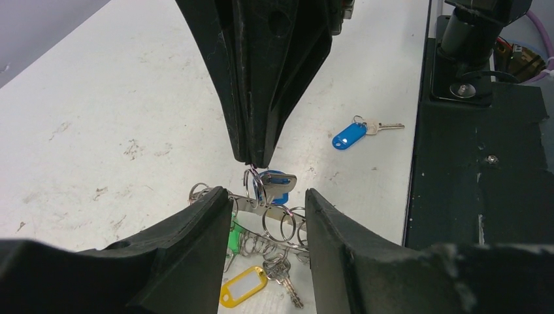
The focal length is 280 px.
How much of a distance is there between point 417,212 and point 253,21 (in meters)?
0.261

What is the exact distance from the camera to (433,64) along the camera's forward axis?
1.310 feet

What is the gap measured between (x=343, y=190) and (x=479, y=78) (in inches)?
9.78

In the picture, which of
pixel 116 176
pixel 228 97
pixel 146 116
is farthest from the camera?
pixel 146 116

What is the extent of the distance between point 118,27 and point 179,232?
661 millimetres

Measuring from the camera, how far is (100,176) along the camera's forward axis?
14.35 inches

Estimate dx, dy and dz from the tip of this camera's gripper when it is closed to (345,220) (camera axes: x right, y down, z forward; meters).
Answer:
(0.029, 0.004, -0.052)

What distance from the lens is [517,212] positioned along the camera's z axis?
273 millimetres

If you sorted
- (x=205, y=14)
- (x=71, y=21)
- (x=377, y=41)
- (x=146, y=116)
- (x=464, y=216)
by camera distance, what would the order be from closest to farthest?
1. (x=205, y=14)
2. (x=464, y=216)
3. (x=146, y=116)
4. (x=377, y=41)
5. (x=71, y=21)

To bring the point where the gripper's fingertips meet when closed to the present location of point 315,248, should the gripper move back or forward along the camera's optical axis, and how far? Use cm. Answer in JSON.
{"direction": "back", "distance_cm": 5.1}

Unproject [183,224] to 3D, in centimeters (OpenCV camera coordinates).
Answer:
(-3.0, 2.1, 9.2)

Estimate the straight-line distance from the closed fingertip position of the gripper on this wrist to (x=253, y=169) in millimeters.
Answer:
19

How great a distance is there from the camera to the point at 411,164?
0.322m

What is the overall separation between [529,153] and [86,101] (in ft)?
2.015

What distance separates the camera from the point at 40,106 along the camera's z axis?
465 mm

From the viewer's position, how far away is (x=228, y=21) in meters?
0.107

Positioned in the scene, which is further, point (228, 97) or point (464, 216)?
point (464, 216)

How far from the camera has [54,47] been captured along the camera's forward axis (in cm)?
57.2

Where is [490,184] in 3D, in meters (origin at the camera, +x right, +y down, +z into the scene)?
(0.226, 0.025, 0.293)

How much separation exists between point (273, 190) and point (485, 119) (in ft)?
1.037

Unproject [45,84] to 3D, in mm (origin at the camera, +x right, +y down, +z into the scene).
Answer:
(-412, -136, 500)

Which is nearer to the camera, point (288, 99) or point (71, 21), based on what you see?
point (288, 99)

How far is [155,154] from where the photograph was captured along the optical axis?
1.229ft

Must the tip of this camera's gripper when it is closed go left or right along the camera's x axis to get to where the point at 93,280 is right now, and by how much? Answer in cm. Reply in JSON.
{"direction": "left", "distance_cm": 2.3}

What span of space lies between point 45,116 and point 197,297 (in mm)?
510

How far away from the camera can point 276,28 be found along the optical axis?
0.335 feet

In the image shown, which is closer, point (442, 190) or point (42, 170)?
point (442, 190)
